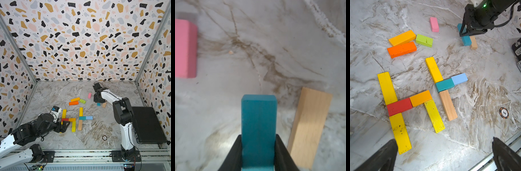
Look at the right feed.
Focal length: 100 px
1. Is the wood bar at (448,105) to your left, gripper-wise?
no
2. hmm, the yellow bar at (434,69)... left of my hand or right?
I'm going with left.
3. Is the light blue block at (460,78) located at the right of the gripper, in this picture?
yes
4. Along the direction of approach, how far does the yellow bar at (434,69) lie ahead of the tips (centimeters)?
Approximately 25.7 centimeters.
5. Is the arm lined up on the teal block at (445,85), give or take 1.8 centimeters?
no
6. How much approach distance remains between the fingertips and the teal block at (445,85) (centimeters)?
I'd say 22.7 centimeters.
